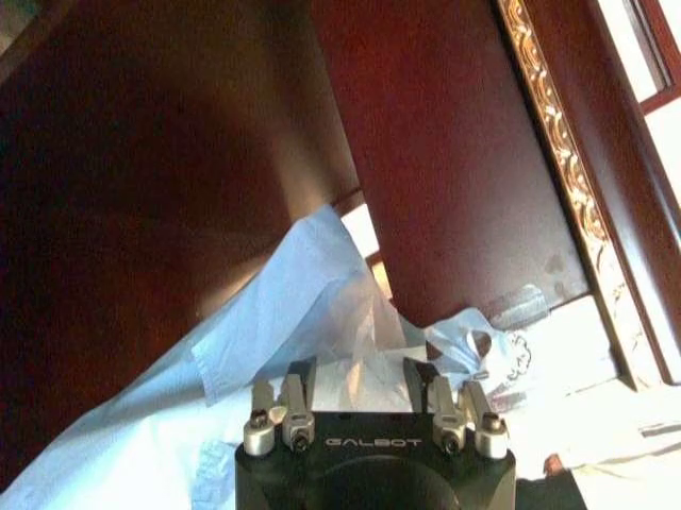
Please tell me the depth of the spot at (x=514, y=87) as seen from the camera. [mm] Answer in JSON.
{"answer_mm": 255}
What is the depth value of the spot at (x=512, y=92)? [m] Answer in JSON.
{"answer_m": 0.256}
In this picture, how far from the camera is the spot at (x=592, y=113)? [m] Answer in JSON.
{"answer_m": 0.238}
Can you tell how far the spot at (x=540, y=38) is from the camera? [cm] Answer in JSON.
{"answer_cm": 24.6}
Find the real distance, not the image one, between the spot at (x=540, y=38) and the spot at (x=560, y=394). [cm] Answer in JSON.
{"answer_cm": 18.9}
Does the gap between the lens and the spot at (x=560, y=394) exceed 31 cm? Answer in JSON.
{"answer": false}
